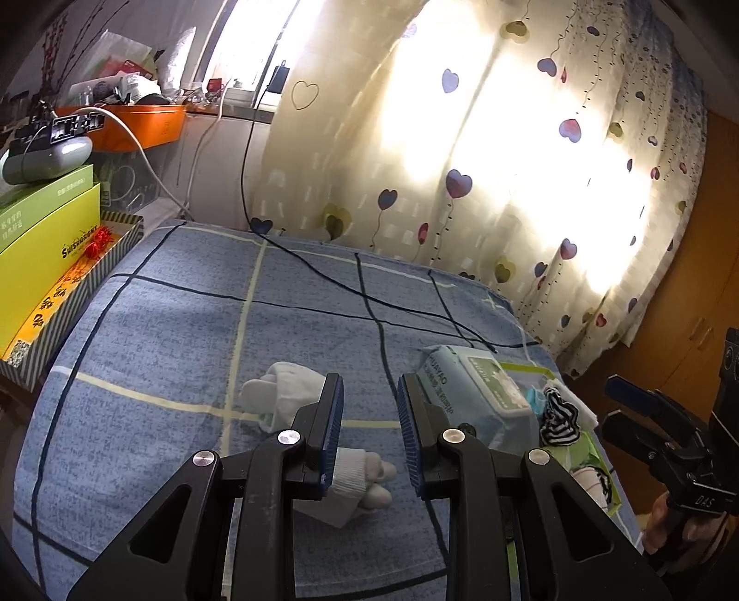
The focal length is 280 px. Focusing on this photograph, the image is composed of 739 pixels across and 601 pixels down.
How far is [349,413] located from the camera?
0.259m

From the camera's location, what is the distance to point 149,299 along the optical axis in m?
0.254

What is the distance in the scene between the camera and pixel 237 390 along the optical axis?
0.231 metres

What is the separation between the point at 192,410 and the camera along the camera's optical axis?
0.194 meters

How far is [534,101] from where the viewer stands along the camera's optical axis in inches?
17.17

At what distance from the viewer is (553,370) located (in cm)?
48.7

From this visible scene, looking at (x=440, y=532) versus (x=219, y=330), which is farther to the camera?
(x=219, y=330)

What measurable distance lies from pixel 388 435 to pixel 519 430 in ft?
0.437

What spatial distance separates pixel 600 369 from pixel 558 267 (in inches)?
19.89

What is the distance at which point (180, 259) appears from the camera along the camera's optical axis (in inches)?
13.08

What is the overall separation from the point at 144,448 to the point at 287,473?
17.8cm

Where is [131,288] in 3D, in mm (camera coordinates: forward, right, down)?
(250, -280, -26)

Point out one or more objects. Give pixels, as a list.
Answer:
- black cable (324, 277)

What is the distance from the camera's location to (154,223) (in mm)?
384

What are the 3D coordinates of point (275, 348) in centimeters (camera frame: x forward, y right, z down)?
(28.8, -9.7, 4.1)

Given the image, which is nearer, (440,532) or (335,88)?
(440,532)

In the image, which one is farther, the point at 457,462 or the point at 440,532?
the point at 440,532

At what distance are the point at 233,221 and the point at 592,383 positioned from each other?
4.328ft
